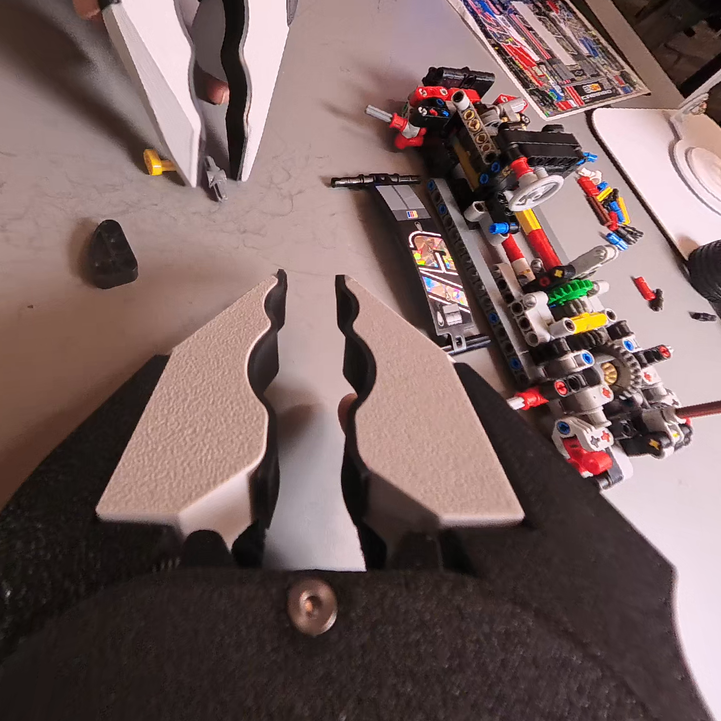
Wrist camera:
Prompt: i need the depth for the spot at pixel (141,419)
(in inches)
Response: 3.0 in

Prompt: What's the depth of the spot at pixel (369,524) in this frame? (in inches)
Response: 3.2 in

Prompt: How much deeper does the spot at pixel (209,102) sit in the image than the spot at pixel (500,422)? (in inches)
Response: 3.9 in

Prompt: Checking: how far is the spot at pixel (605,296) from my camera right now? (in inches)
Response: 10.6 in

